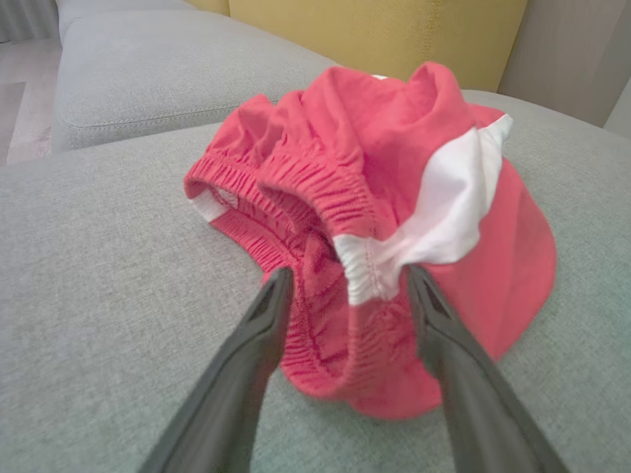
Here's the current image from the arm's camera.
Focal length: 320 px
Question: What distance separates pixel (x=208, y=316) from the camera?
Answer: 15.1 cm

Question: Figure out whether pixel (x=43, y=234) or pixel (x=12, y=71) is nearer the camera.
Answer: pixel (x=43, y=234)

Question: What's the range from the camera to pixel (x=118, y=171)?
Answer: 25.5 cm

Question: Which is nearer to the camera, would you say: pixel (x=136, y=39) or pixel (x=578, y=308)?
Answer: pixel (x=578, y=308)

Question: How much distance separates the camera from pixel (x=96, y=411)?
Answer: 12.0 cm

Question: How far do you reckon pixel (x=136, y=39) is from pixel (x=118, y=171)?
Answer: 65.2 cm

